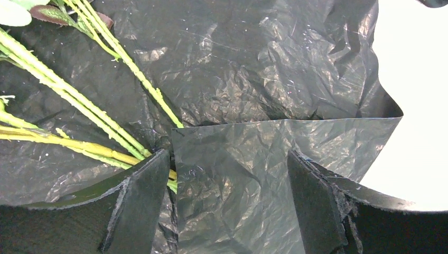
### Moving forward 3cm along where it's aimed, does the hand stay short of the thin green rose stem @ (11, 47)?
Yes

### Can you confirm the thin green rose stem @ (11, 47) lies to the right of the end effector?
No

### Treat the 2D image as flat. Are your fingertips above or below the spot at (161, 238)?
Above

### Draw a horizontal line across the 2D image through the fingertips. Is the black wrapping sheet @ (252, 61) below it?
No

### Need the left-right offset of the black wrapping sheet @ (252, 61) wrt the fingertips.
Right: 2.5cm

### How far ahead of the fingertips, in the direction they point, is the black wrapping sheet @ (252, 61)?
11.7cm

